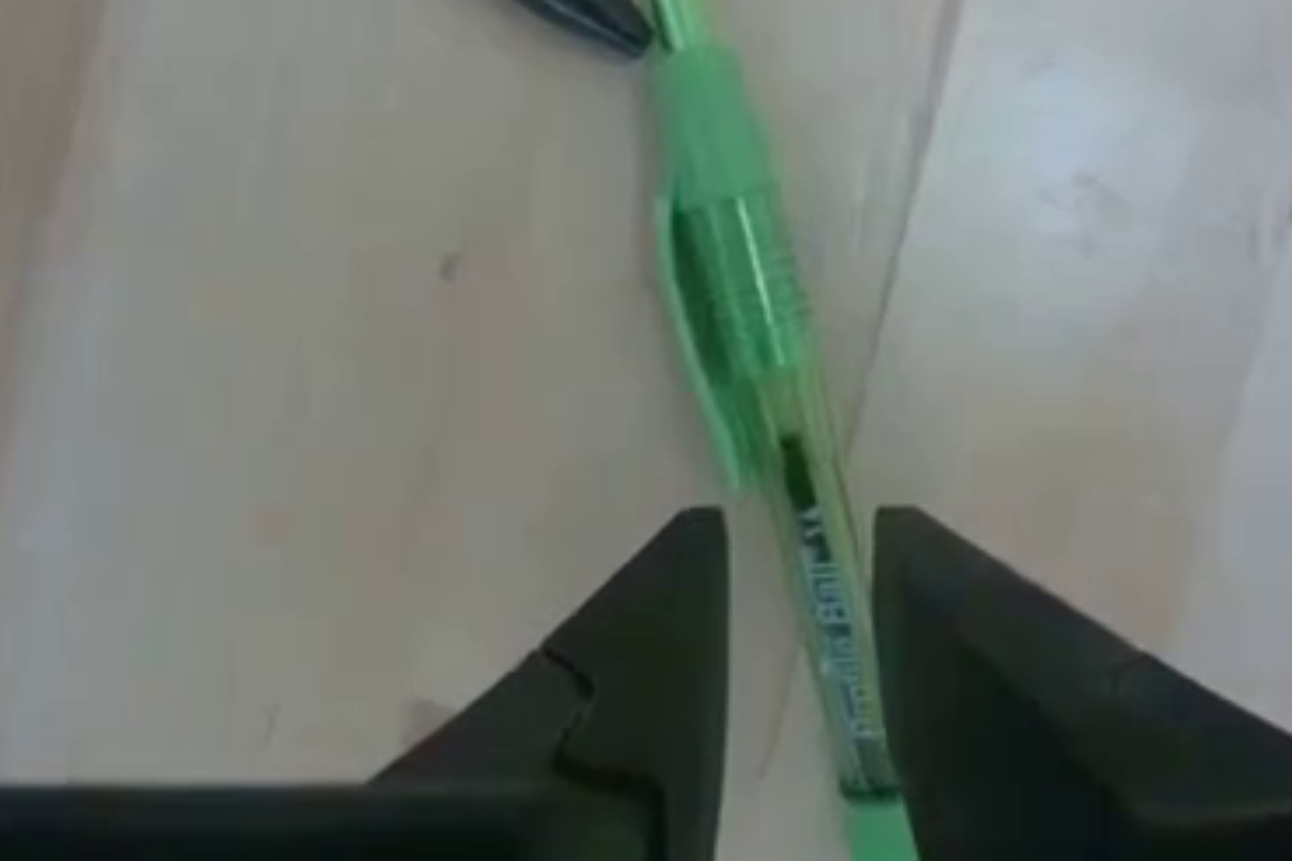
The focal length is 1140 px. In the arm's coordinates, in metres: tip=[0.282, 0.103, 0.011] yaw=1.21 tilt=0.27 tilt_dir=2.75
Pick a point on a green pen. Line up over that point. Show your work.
Green pen: pixel (744, 299)
Going straight down, the gripper lands at: (785, 502)
Error right in the picture ≈ -0.004 m
Error up in the picture ≈ 0.023 m
Picture right, in the arm's axes = (cos(yaw), sin(yaw)) = (cos(1.21), sin(1.21)) = (0.353, 0.936)
Picture up, in the arm's axes = (-sin(yaw), cos(yaw)) = (-0.936, 0.353)
Move = error right × picture right + error up × picture up = -0.004 × (0.353, 0.936) + 0.023 × (-0.936, 0.353) = (-0.023, 0.004) m
New position = tip + move = (0.282, 0.103) + (-0.023, 0.004) = (0.259, 0.107) m
Distance to move = √((-0.023)² + 0.004²) = 0.023 m
Already lined up (within 0.02 m)? 0.023 ≥ 0.02, so no
